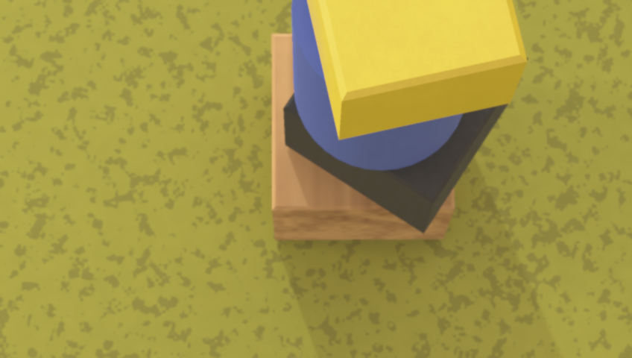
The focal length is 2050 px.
> I'm wondering how far the spot at pixel (484,119) is from the spot at pixel (361,172). (in cm) Reply in plain English.
I'd say 3.5 cm.
> Which is further into the scene, the spot at pixel (361,172) or the spot at pixel (560,99)? Reply in plain English.
That would be the spot at pixel (560,99).
> How much further from the camera does the spot at pixel (52,83) appear to be than the spot at pixel (484,119)? (in cm) Reply in plain English.
Approximately 9.4 cm.
> If I'm looking through this camera, how far away is the spot at pixel (572,280)? (in cm) Reply in plain English.
57.4 cm or so.
> For this image, determine the depth of the spot at pixel (433,117). (in cm) Reply in plain English.
It's 42.0 cm away.
> Let me check the distance from the spot at pixel (52,83) to the spot at pixel (222,228). (in cm) Reply in plain English.
6.4 cm or so.
> Distance from camera to the spot at pixel (222,228): does it exceed 90 cm?
no
